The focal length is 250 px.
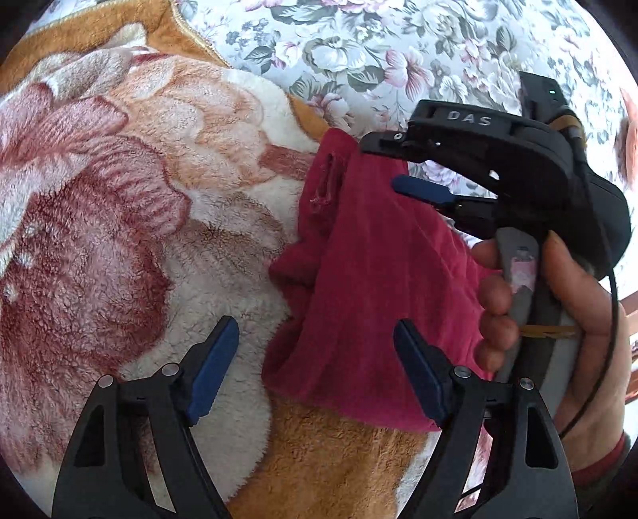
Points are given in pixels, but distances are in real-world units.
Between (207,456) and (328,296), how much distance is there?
0.346 ft

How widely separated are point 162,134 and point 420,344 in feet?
0.624

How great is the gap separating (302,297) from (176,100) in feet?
0.606

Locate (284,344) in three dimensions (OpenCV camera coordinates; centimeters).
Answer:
(-1.7, 4.5, 12.8)

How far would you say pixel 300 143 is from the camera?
21.6cm

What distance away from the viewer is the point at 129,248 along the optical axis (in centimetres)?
9.4

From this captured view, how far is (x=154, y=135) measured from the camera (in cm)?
11.9

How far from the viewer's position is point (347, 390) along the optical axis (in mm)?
122

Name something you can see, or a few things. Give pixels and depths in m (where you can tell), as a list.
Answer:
- small dark red fleece garment (370, 279)
- plush floral blanket (119, 223): 0.093 m

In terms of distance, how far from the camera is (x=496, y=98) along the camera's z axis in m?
0.201

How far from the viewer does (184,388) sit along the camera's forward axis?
0.212 ft

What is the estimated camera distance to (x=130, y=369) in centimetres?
7.7

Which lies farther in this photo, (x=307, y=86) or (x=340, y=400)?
(x=307, y=86)

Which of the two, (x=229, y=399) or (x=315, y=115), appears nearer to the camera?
(x=229, y=399)

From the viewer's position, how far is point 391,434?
0.142m

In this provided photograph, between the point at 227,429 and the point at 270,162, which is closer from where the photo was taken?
the point at 227,429

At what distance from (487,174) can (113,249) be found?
0.199 m

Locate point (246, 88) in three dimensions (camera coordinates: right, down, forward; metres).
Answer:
(-0.066, -0.163, 0.182)
